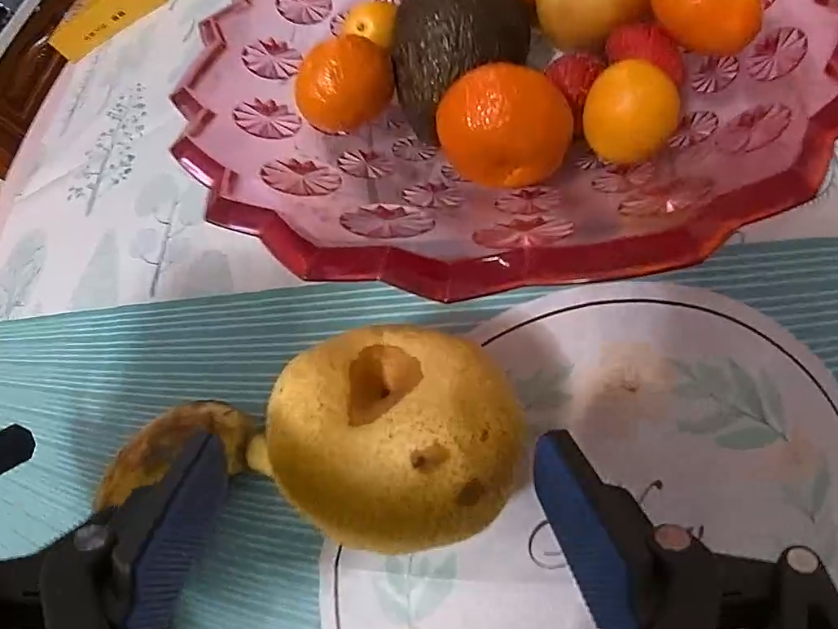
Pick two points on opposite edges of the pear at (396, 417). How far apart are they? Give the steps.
Real span: about 6.3 cm
Edges: (363, 549), (420, 327)
Apparent span = sqrt((420 - 363)^2 + (549 - 327)^2) = 229 px
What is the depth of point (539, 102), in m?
0.137
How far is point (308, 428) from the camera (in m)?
0.121
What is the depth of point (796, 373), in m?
0.122
